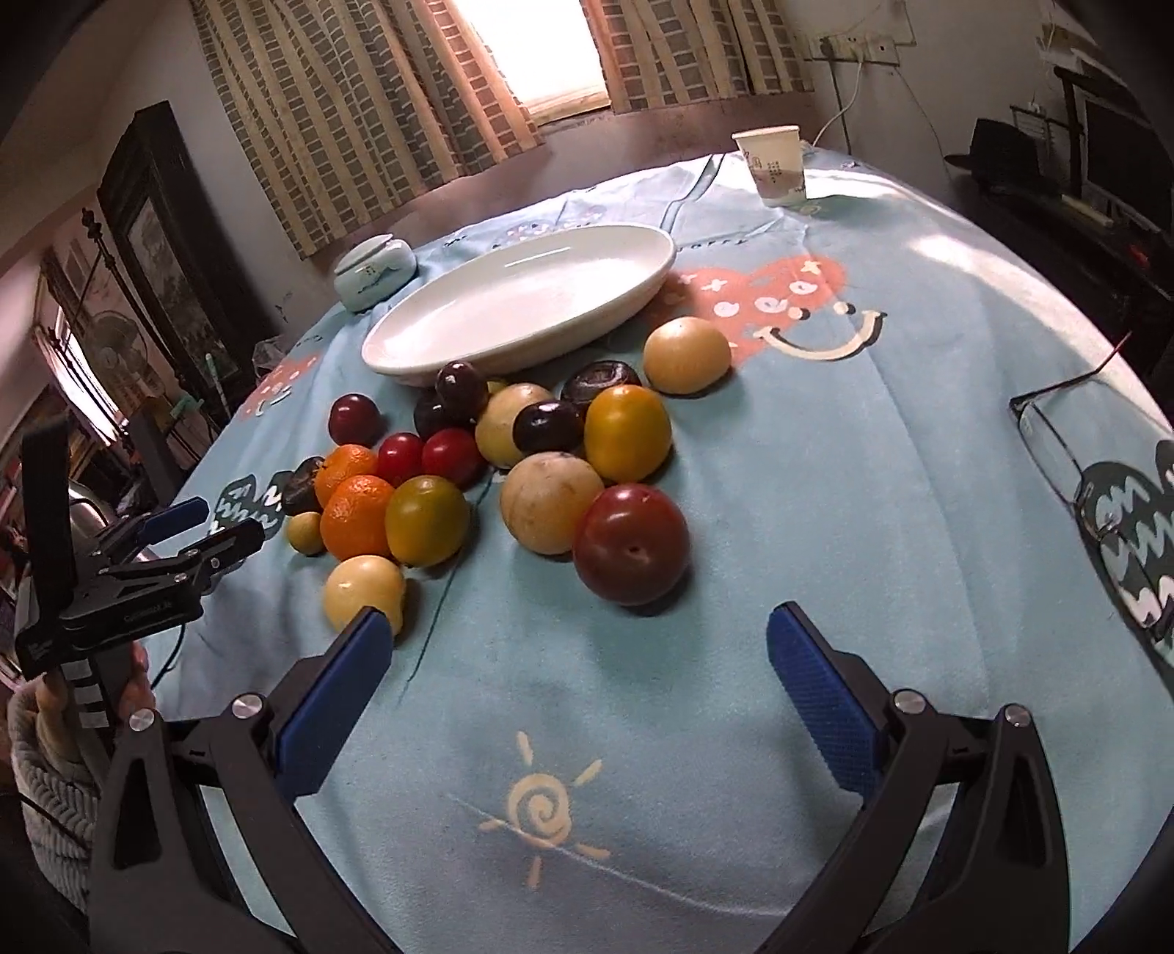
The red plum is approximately 0.038 m in width.
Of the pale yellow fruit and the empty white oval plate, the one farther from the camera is the empty white oval plate.
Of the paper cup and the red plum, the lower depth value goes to the red plum.
